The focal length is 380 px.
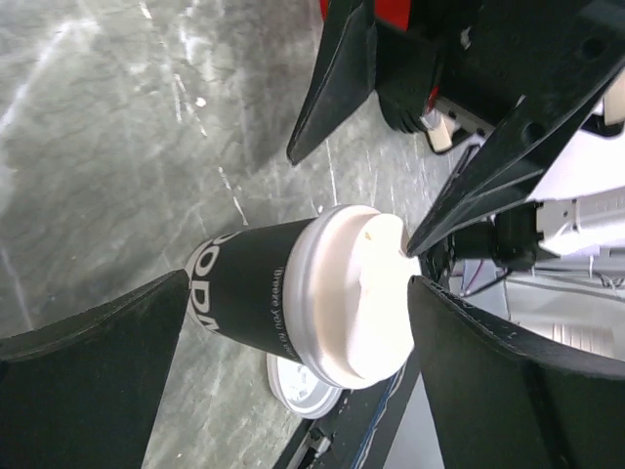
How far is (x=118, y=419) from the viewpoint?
0.320ft

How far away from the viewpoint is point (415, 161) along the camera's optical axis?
528 mm

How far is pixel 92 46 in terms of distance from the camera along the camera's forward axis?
0.193 meters

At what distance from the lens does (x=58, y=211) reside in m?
0.179

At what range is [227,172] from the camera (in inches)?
10.30

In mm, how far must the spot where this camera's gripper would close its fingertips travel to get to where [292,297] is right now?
15

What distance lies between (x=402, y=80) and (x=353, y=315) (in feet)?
0.484

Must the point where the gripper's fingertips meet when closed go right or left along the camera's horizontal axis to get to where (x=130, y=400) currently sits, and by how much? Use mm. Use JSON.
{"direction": "left", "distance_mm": 43}

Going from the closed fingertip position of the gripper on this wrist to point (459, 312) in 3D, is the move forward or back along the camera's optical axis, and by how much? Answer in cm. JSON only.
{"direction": "back", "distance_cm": 4.7}

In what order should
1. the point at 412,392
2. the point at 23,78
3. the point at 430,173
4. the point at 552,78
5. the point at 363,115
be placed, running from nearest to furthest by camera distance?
1. the point at 552,78
2. the point at 23,78
3. the point at 363,115
4. the point at 412,392
5. the point at 430,173

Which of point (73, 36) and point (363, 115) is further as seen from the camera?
point (363, 115)

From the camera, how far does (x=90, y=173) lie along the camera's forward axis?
191mm

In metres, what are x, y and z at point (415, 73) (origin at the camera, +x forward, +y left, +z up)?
(0.217, -0.059, 0.093)

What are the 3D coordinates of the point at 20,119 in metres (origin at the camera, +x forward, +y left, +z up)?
(0.168, 0.130, 0.052)

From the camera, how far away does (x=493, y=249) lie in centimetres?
55.6

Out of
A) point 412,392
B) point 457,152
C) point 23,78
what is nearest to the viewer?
point 23,78

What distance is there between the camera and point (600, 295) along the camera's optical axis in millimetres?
805

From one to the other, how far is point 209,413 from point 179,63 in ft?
0.728

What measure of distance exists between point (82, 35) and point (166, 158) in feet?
0.235

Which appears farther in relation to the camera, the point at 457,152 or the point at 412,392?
the point at 457,152

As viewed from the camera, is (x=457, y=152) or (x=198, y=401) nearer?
(x=198, y=401)

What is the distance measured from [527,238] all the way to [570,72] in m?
0.422

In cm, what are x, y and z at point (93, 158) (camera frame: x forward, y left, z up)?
(19.3, 11.1, 4.0)

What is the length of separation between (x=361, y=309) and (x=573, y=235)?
43.0 centimetres

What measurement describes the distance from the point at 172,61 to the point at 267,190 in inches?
4.23

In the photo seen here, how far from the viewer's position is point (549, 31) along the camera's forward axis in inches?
5.87

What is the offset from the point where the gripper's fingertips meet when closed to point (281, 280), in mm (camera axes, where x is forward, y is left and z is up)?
(20, 7, -2)
